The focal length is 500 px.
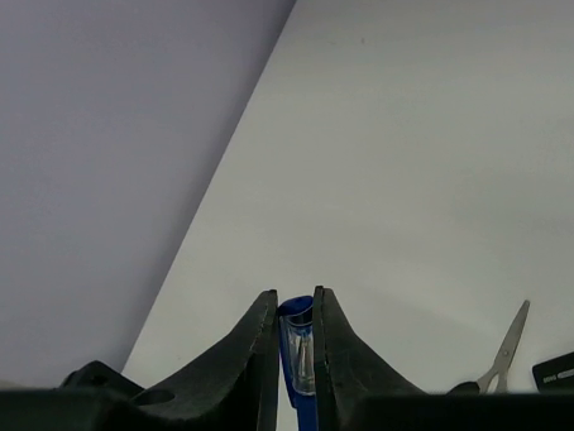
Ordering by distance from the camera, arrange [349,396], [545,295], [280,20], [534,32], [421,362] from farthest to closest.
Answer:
[280,20]
[534,32]
[421,362]
[545,295]
[349,396]

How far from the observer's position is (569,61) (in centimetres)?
38.5

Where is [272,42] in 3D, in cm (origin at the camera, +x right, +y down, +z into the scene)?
(-2.0, -25.2, 74.1)

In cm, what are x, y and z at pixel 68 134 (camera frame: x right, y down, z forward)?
(-25.2, -9.3, 59.6)

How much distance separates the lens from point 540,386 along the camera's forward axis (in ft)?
0.96

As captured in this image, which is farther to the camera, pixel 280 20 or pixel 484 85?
pixel 280 20

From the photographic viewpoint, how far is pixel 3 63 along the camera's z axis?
548 millimetres

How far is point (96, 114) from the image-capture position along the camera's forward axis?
2.003 feet

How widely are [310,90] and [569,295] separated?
39.9cm

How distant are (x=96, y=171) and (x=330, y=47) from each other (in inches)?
12.75

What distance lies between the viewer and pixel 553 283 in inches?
12.70

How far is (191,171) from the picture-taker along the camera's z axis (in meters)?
0.69

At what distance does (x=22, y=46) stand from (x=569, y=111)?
1.774ft

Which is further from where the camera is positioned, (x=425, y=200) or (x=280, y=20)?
(x=280, y=20)

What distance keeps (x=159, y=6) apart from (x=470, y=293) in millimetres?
513

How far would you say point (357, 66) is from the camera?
57.3 centimetres

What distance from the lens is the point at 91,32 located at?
1.952ft

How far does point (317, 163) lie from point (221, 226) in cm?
15.5

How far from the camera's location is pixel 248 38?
0.72 m

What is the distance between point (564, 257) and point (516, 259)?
0.107 ft

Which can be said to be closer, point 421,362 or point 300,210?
point 421,362

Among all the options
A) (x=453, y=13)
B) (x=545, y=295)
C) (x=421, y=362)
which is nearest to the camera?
(x=545, y=295)

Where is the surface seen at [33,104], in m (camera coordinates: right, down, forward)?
(-0.279, -0.122, 0.569)
